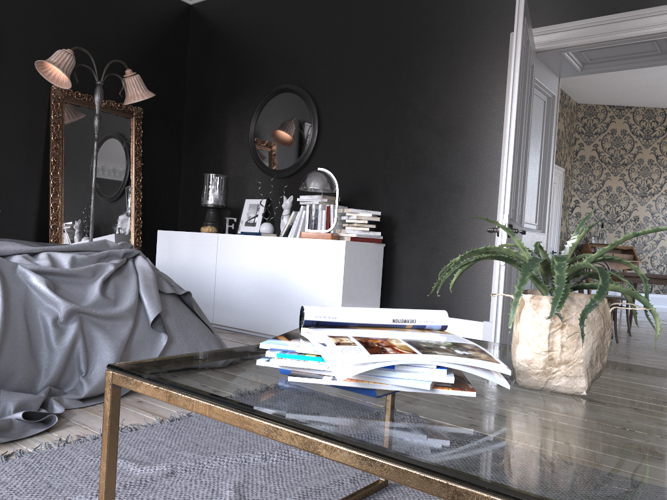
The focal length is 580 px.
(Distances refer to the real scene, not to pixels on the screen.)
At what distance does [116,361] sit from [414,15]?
12.2ft

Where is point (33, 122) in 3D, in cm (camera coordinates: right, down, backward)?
(-280, -130, -539)

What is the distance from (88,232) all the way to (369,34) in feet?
10.9

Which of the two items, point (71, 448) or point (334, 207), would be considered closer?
point (71, 448)

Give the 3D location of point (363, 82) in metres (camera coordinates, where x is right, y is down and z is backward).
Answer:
(0.27, -1.61, -5.19)

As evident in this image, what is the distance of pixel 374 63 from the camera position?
16.8ft

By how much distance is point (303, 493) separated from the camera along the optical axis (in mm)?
1899

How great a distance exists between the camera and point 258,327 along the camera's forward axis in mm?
5015

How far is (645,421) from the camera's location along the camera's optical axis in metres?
0.98

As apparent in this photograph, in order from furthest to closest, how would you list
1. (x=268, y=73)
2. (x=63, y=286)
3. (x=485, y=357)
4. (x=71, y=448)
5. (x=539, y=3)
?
(x=268, y=73) > (x=539, y=3) > (x=63, y=286) > (x=71, y=448) > (x=485, y=357)

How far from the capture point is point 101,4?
5.84m

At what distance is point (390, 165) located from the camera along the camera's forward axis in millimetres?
5002

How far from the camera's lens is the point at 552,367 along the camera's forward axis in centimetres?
114

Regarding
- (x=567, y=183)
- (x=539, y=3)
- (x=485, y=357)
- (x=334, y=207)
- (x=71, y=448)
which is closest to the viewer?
(x=485, y=357)

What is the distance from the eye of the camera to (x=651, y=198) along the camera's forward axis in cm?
1112

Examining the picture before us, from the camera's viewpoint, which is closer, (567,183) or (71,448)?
(71,448)

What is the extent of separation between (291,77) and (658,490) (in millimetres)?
5517

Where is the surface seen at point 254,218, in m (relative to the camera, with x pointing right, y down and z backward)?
(-0.81, -0.44, -5.90)

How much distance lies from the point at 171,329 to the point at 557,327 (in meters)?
2.53

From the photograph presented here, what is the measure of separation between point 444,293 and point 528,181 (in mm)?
1099

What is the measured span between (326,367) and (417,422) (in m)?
0.19

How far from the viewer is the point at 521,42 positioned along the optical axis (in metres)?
3.29
